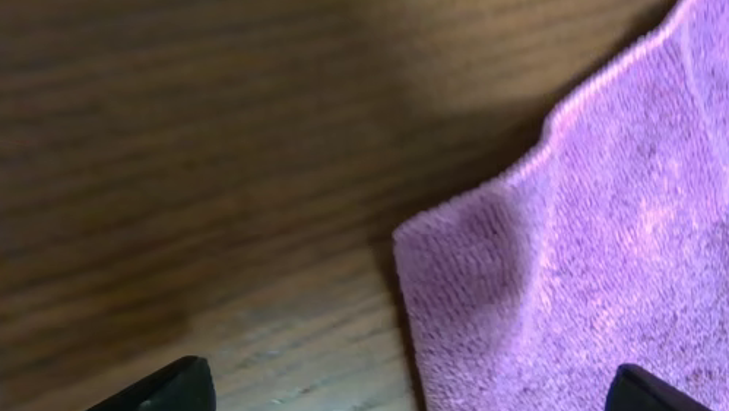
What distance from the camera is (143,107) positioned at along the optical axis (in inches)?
4.34

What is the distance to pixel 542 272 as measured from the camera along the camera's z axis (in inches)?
5.33

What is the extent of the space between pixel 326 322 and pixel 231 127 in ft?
0.175

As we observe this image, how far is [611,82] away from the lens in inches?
5.73

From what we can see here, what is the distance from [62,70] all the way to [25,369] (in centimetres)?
6.3

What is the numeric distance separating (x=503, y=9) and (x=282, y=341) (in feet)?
0.368

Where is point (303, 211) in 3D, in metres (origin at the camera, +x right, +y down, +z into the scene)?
(-0.015, 0.002, 0.121)

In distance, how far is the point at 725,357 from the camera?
0.154 m

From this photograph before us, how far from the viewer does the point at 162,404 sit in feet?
0.260

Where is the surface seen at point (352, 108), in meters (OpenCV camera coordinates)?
(-0.003, -0.025, 0.125)

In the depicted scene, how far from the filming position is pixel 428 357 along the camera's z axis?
0.126 metres

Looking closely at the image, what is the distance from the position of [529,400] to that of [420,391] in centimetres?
3.1

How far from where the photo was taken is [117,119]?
10.9 centimetres

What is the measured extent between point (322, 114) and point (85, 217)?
58mm

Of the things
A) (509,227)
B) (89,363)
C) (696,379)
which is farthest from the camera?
(696,379)

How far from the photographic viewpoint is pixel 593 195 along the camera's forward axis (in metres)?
0.144

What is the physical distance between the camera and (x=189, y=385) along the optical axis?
0.088 meters

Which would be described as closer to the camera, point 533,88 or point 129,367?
point 129,367

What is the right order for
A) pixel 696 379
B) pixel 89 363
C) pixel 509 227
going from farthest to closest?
pixel 696 379, pixel 509 227, pixel 89 363

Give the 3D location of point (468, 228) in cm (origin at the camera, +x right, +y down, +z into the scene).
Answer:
(2.8, 0.6, 12.6)

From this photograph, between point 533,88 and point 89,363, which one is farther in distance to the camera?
point 533,88

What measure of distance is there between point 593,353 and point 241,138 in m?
0.121
